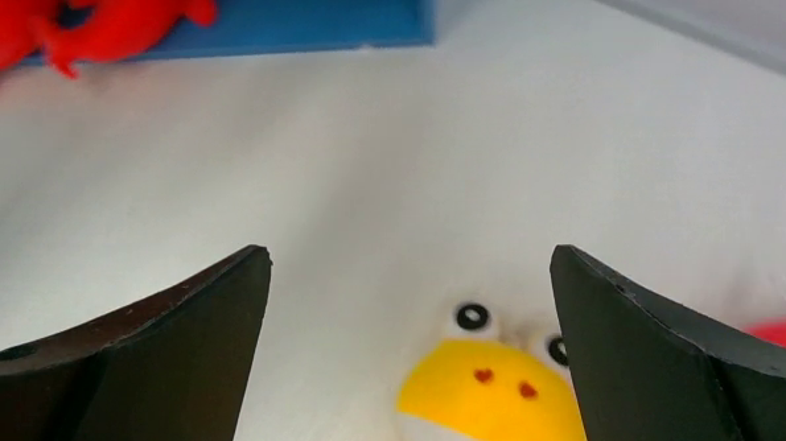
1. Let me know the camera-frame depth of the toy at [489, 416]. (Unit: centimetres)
The camera is 30.5cm from the toy at [489, 416].
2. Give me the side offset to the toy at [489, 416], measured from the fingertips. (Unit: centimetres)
4.3cm to the right.
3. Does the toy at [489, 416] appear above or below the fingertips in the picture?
In the picture, the toy at [489, 416] is below the fingertips.
